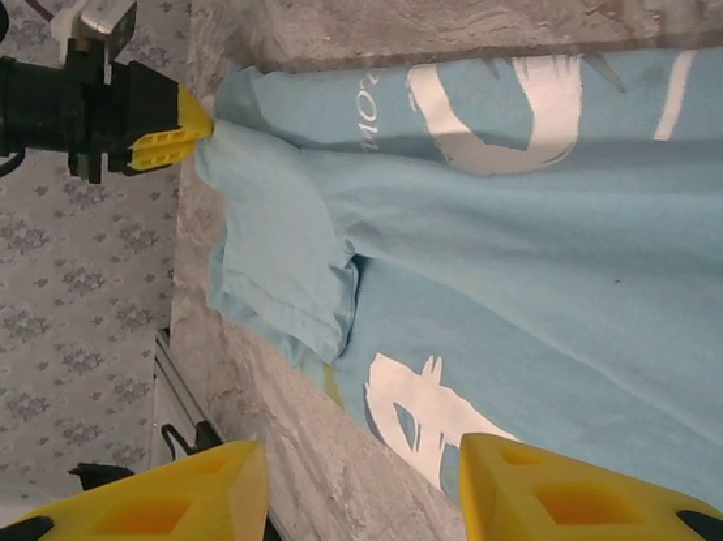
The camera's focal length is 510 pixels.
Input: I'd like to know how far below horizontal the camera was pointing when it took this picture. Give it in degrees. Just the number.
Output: 36
